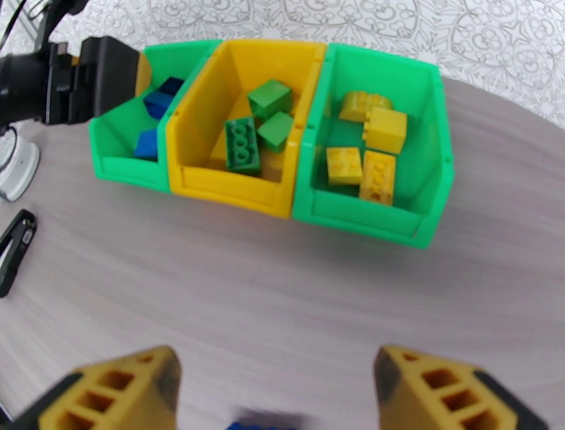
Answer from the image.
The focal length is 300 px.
If a rail moved the gripper sideways until it reached the blue lego at (x=145, y=150), would it carry the gripper right or left in the camera image?
[a] left
[b] right
[a]
If a perception system reported the blue lego at (x=145, y=150)'s side relative to the gripper in the camera view without error, which side would it report, right or left?
[a] left
[b] right
[a]
